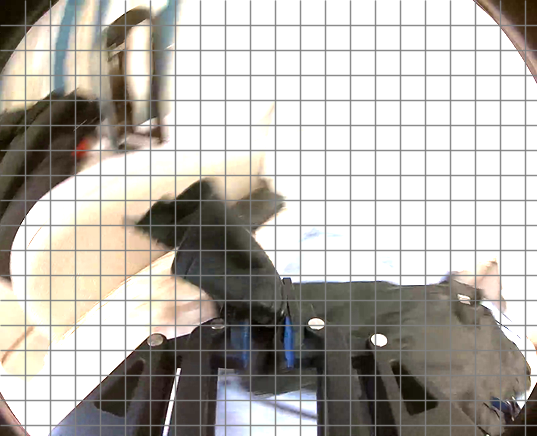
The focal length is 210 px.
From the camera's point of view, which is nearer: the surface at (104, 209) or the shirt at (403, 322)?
The surface at (104, 209) is closest.

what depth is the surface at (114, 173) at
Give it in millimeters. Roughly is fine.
Somewhere near 192 mm.

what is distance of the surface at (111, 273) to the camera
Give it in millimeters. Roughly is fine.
I'd estimate 208 mm.

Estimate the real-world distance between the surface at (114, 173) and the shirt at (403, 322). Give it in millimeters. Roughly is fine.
approx 447 mm

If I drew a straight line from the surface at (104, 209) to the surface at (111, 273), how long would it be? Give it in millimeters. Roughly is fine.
They're about 85 mm apart.

